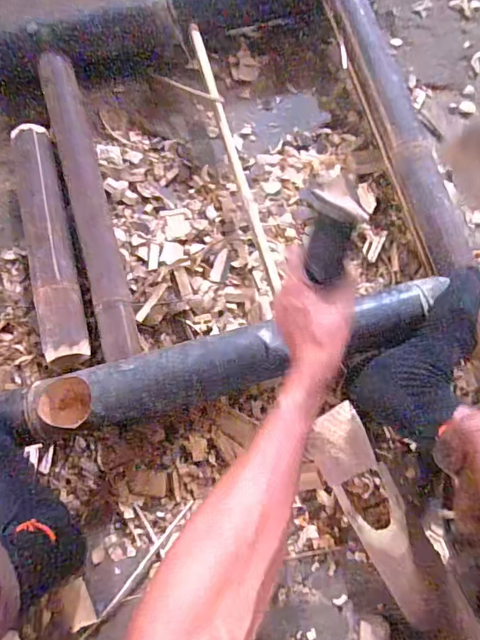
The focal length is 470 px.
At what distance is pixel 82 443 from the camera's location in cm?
58.7

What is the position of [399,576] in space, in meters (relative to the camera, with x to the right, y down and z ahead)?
(0.176, 0.283, 0.518)

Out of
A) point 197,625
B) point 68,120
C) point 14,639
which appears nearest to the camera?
point 197,625

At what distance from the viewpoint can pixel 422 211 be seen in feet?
1.95

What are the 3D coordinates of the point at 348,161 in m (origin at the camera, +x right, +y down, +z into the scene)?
(0.156, -0.227, 0.672)

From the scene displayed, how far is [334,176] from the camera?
2.199ft

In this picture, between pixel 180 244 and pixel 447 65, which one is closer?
pixel 180 244

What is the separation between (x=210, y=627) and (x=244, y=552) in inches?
1.89

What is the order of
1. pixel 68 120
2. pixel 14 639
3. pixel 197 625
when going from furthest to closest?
pixel 68 120
pixel 14 639
pixel 197 625

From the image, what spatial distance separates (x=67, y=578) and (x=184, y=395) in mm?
253

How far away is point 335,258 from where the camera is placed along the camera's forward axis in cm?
44.9

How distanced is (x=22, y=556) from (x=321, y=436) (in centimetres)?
37.4

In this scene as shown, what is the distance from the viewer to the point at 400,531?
52.2cm

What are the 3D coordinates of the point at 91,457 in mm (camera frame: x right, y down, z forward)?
(-186, 172, 585)

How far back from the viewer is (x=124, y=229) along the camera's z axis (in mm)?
649

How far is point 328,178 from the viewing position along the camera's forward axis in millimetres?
670

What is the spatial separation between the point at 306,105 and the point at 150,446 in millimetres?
532

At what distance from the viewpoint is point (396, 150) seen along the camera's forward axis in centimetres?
61.0

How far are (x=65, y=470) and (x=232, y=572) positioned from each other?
14.09 inches

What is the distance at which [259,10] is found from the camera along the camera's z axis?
69.8 centimetres

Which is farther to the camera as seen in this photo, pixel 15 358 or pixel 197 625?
pixel 15 358

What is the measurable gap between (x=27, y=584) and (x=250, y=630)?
1.250 ft
